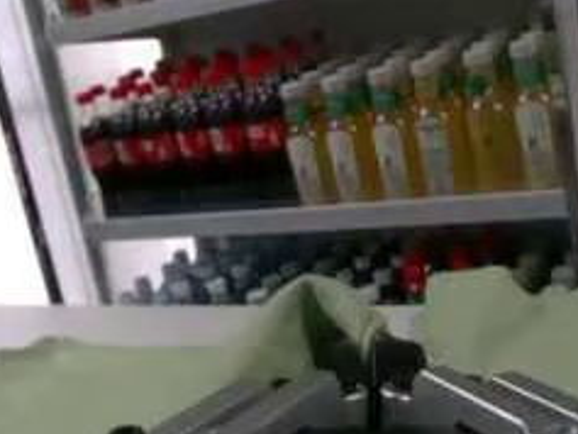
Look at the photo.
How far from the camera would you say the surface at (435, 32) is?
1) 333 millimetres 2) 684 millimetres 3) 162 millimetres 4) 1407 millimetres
4) 1407 millimetres
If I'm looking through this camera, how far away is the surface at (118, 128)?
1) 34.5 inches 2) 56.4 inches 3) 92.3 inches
2) 56.4 inches
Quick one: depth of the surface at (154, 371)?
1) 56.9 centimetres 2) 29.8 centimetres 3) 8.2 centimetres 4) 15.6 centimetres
1) 56.9 centimetres
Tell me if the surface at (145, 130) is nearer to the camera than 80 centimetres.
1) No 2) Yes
1) No
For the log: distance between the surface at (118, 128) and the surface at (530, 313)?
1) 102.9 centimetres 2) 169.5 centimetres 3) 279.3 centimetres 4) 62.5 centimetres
1) 102.9 centimetres
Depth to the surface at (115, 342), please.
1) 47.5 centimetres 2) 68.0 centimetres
2) 68.0 centimetres
